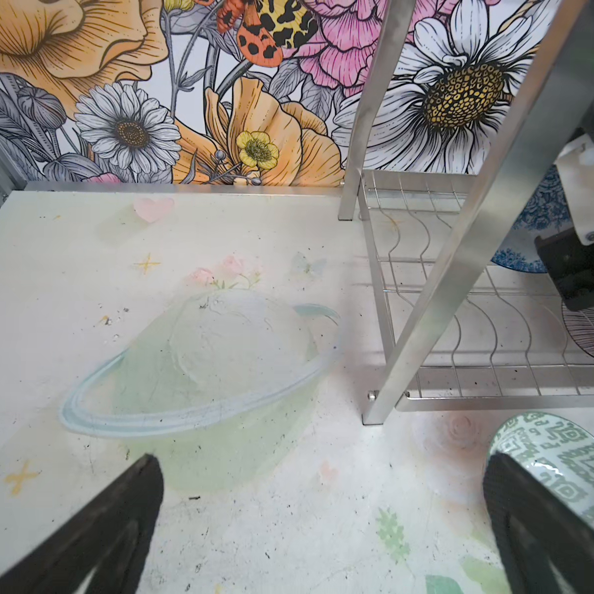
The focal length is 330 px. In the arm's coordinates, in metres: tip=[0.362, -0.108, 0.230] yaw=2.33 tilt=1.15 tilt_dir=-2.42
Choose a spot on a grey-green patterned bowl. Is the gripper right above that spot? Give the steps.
Grey-green patterned bowl: at (557, 450)
Where the gripper would land: (300, 542)
Offset right in the image: about 0.220 m
Offset up in the image: about 0.057 m
Image right, in the arm's axes = (cos(yaw), sin(yaw)) = (cos(2.33), sin(2.33)) = (-0.688, 0.725)
Image up, in the arm's axes = (-sin(yaw), cos(yaw)) = (-0.725, -0.688)
Move = offset right * image right + offset up * image up = 0.220 * (-0.688, 0.725) + 0.057 * (-0.725, -0.688) = (-0.193, 0.120) m
New position = tip + move = (0.362, -0.108) + (-0.193, 0.120) = (0.169, 0.012) m
Length of the move = sqrt((-0.193)^2 + 0.120^2) = 0.227 m
Lined up (within 0.02 m)? 0.227 >= 0.02, so no
